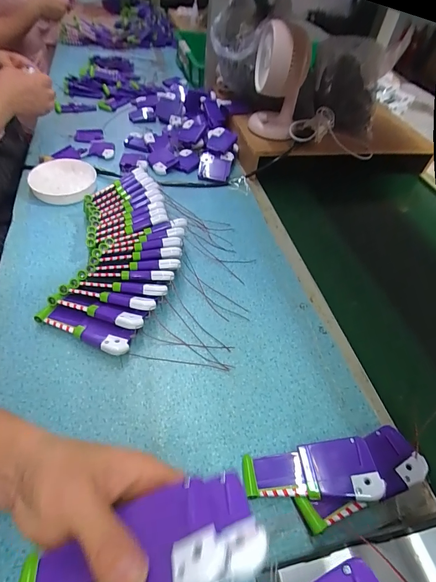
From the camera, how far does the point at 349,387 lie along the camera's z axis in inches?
15.41

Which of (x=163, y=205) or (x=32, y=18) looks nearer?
(x=163, y=205)

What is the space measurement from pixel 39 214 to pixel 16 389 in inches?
12.04

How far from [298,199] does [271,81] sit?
22.5 centimetres

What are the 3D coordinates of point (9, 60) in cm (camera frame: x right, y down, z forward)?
(-41.4, -45.8, 65.7)

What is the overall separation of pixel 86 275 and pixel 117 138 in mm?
444

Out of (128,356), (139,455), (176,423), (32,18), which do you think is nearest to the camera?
(139,455)

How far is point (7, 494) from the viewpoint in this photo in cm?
22.0

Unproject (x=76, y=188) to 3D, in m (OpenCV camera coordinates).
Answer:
(-0.238, -0.171, 0.556)

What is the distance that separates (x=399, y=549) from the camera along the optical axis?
17.7 cm

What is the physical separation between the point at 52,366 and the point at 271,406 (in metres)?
0.25

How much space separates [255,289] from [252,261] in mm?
59

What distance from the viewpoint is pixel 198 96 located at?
828 mm

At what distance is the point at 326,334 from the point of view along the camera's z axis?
1.445 feet

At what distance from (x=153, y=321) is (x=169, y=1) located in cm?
243.1

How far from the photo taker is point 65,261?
0.48 m

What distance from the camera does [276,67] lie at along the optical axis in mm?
606

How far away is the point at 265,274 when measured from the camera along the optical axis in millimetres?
503

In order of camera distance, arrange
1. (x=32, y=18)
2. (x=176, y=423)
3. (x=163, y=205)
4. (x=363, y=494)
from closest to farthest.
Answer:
(x=363, y=494)
(x=176, y=423)
(x=163, y=205)
(x=32, y=18)

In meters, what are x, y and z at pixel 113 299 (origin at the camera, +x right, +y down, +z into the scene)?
(-0.128, 0.010, 0.405)

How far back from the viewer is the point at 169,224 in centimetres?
48.3

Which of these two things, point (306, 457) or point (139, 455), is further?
point (306, 457)

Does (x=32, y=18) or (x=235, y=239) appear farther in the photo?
(x=32, y=18)
